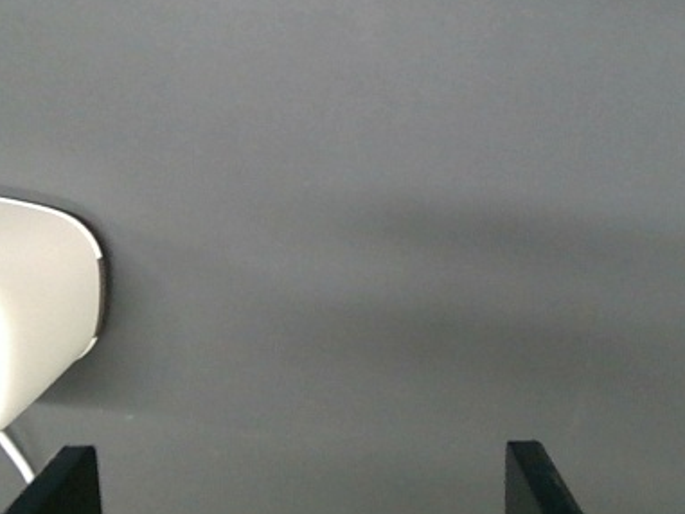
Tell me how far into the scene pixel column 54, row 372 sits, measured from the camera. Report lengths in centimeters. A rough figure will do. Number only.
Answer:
52
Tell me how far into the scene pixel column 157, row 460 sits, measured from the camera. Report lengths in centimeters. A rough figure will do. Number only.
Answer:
63
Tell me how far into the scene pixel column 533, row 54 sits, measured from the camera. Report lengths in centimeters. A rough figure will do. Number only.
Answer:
50
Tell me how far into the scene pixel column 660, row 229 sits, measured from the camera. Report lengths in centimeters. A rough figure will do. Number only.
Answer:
54
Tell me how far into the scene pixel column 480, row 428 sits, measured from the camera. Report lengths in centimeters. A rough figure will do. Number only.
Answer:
60
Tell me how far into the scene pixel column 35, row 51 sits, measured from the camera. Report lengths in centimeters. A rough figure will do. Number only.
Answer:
53
